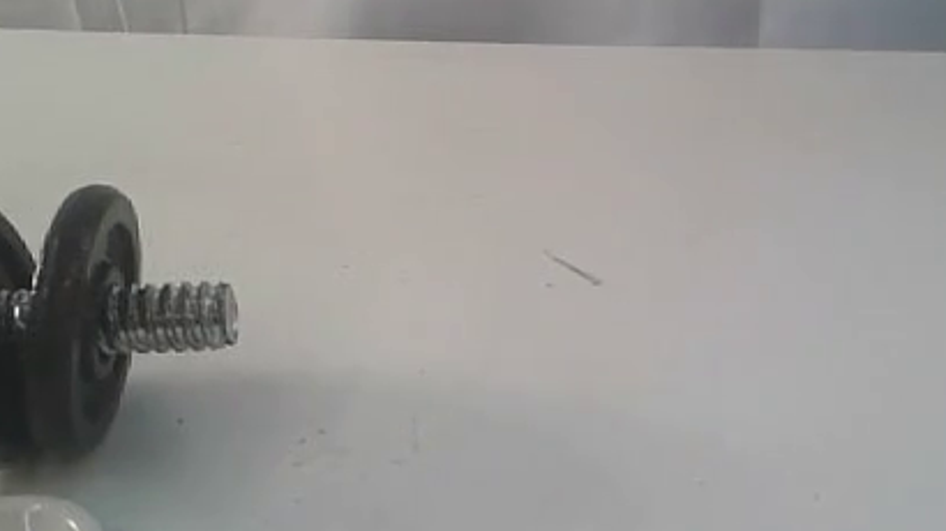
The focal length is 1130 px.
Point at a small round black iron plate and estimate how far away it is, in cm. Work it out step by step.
Location: (91, 250)
Edges: (65, 458), (96, 185)
Apparent size = sqrt((96 - 65)**2 + (458 - 185)**2) = 275 px
Actual size ~ 8.8 cm
Depth = focal length * actual size / apparent size = 1130 * 8.8 / 275 = 36.2 cm
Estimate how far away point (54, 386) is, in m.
0.348
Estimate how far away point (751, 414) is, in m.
0.397
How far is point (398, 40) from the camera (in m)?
0.716
